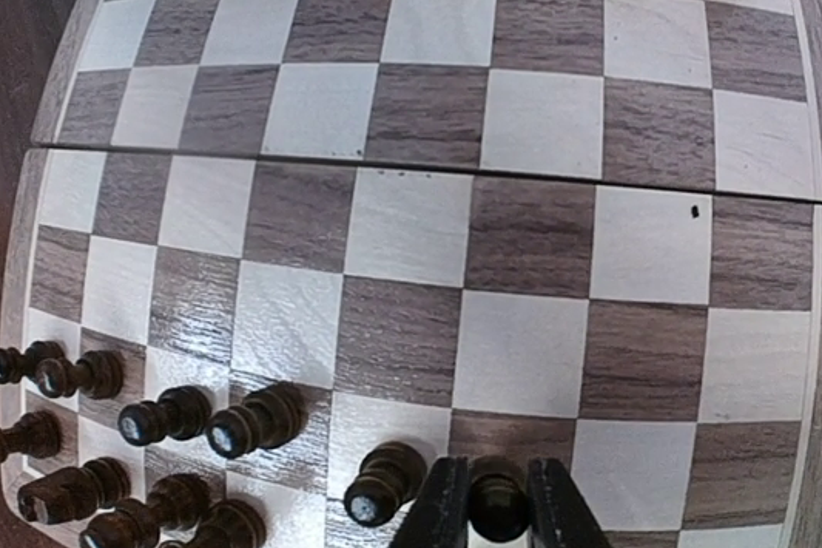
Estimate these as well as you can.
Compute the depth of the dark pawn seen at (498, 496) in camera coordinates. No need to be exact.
Its depth is about 8 centimeters.
